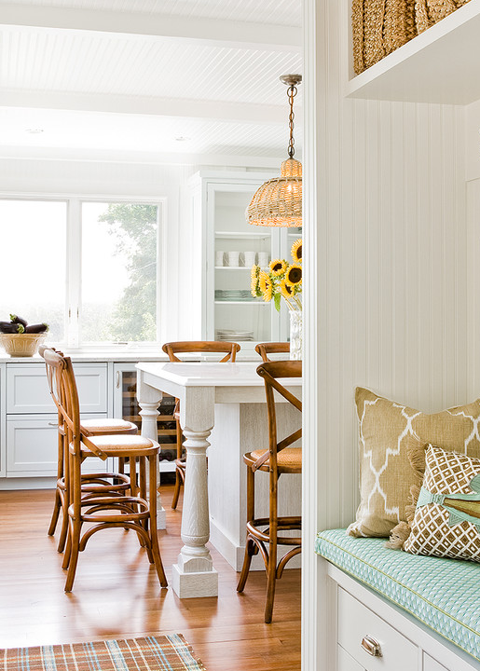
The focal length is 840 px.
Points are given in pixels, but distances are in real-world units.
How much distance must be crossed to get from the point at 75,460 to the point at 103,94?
2.46m

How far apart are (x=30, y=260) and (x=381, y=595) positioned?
200 inches

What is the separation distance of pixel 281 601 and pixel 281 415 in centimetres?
86

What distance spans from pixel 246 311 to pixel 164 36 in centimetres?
282

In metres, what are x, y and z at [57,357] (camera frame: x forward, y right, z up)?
(3.67, -0.80, -0.10)

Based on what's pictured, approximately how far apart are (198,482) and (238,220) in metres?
3.29

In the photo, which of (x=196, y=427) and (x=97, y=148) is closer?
(x=196, y=427)

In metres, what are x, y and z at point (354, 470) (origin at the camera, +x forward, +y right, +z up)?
(2.36, 0.32, -0.38)

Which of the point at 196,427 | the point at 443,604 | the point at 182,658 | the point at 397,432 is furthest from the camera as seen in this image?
the point at 196,427

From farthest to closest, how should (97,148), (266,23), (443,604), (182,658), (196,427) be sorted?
(97,148), (266,23), (196,427), (182,658), (443,604)

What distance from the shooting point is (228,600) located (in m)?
3.46

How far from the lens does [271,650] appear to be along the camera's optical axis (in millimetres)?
2902

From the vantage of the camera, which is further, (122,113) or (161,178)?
(161,178)

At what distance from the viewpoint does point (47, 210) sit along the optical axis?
21.4ft

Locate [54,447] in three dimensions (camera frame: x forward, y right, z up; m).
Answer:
(5.98, -1.32, -0.80)

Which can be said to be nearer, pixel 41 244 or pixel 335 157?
pixel 335 157

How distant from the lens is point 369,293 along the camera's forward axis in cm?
236

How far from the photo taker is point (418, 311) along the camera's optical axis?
2.39 m

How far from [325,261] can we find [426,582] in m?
0.93

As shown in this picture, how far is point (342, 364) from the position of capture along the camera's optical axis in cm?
234

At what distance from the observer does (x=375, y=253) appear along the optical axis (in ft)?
7.76

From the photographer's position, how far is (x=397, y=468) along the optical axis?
216 cm

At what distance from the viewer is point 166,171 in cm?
676
